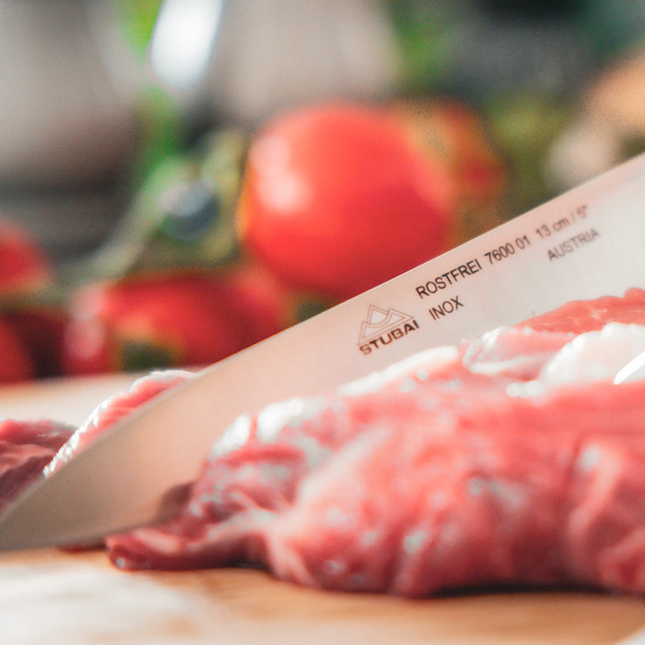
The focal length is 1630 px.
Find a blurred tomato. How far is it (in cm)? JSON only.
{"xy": [169, 319], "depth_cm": 38.3}
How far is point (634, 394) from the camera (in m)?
0.22
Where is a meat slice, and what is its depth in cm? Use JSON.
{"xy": [570, 497], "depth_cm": 20.9}
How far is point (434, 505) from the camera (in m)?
0.21
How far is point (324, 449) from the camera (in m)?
0.22
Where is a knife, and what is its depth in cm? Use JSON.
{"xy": [479, 293], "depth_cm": 24.6}
